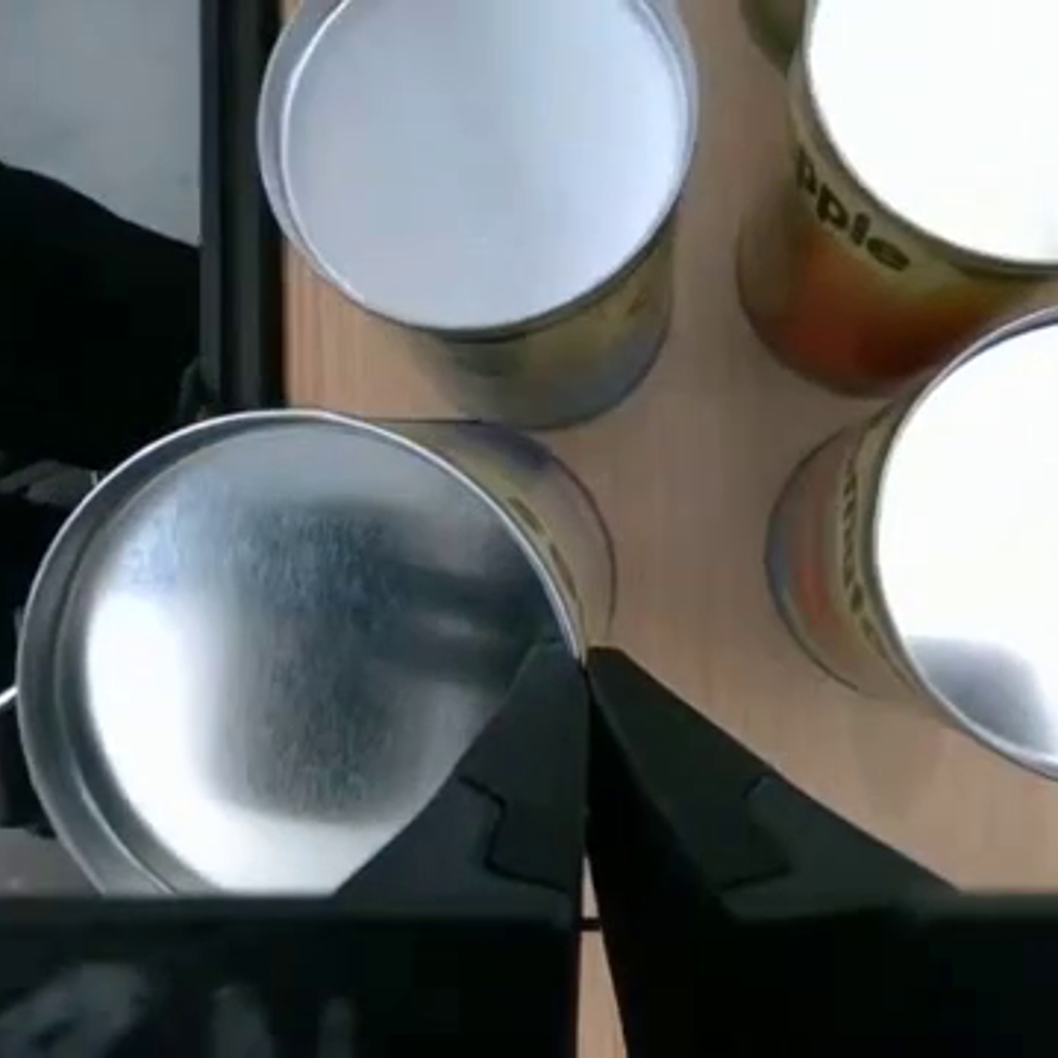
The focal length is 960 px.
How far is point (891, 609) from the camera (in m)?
0.136
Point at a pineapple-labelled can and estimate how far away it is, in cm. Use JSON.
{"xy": [997, 163], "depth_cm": 13.7}
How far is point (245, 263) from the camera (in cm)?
29.4
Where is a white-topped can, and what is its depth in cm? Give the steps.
Position in the image: (477, 121)
Opposite edges: (274, 214), (671, 214)
Size in pixels = 671 - 274 = 397 px
True size ~ 6.4 cm
Depth = focal length * true size / size in pixels = 960 * 6.4 / 397 = 15.5 cm
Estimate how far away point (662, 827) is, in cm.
7.0
